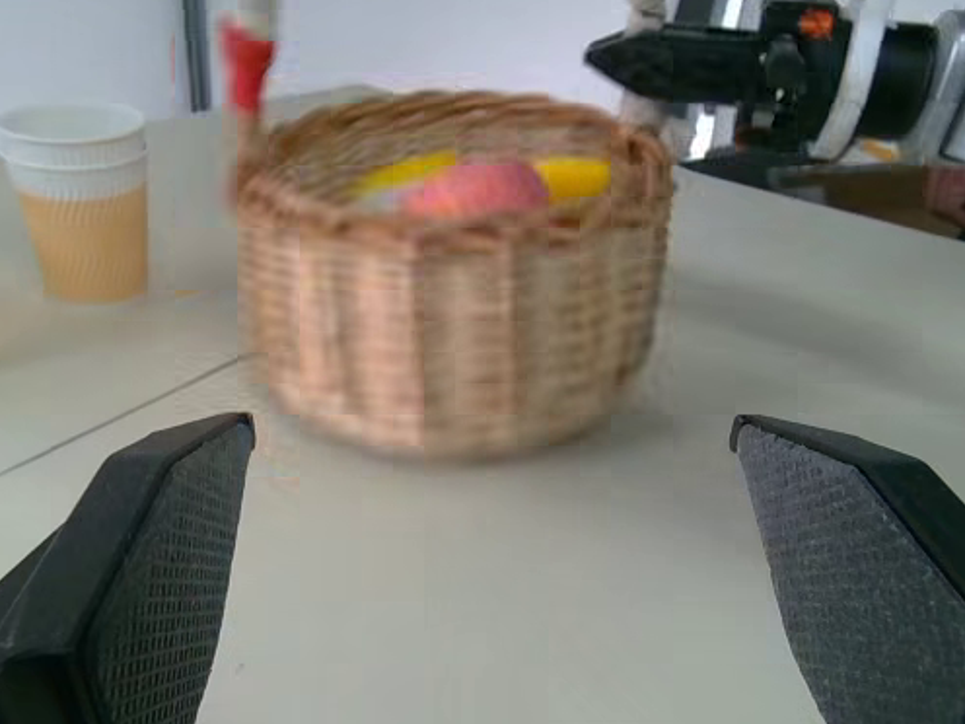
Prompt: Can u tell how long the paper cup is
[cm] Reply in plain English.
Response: Roughly 10.6 cm.

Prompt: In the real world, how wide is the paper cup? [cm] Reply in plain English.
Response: 6.1 cm or so.

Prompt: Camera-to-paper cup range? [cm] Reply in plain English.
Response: Close to 38.5 cm.

